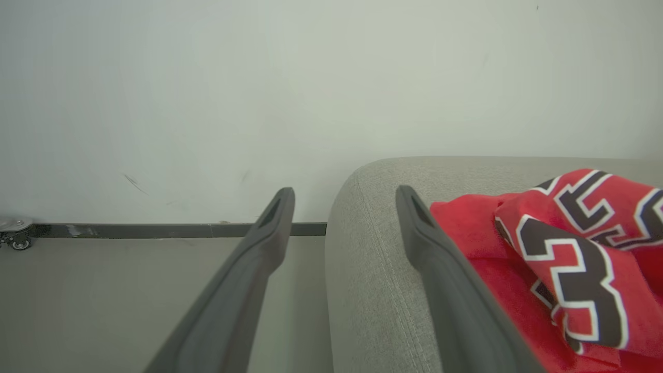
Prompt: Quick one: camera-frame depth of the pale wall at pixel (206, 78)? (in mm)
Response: Roughly 516 mm

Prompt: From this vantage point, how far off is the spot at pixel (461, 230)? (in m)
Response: Roughly 0.201 m

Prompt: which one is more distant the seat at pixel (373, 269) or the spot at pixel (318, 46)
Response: The spot at pixel (318, 46)

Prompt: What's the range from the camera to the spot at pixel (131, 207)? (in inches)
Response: Roughly 26.6 in

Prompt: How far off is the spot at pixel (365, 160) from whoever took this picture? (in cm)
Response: Roughly 65.7 cm

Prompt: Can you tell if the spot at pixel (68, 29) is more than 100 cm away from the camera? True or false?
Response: False

